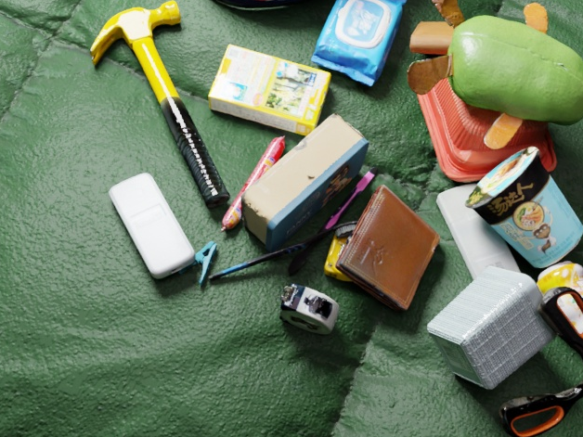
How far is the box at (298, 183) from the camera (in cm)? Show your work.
Opposite edges: (250, 232), (358, 130)
Actual span ≈ 17.8 cm
Span in the image = √((358 − 250)² + (232 − 130)²) = 149 px
Focal length ≈ 850 px
Depth = focal length × actual span / span in the image = 850 × 17.8 / 149 = 101.5 cm
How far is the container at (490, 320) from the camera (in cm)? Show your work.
Opposite edges: (448, 367), (539, 290)
Actual span ≈ 13.6 cm
Span in the image = √((539 − 448)² + (367 − 290)²) = 119 px
Depth = focal length × actual span / span in the image = 850 × 13.6 / 119 = 97.1 cm
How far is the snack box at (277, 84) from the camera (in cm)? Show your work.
Opposite edges: (216, 74), (323, 105)
Actual span ≈ 14.4 cm
Span in the image = √((323 − 216)² + (105 − 74)²) = 111 px
Depth = focal length × actual span / span in the image = 850 × 14.4 / 111 = 110.3 cm
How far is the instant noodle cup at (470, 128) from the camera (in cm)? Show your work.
Opposite edges: (427, 131), (548, 131)
Actual span ≈ 15.8 cm
Span in the image = 548 − 427 = 121 px
Depth = focal length × actual span / span in the image = 850 × 15.8 / 121 = 111.0 cm
